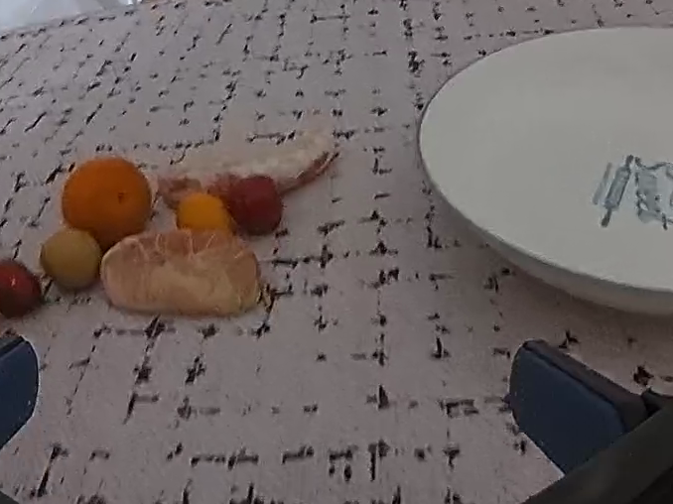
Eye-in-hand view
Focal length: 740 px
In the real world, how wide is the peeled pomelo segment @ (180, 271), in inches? 1.4 in
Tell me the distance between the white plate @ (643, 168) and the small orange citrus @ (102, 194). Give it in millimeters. 242 mm
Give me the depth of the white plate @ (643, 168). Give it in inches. 11.8 in
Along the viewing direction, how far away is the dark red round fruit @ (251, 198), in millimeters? 315 mm
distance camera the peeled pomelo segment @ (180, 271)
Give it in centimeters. 28.8 cm
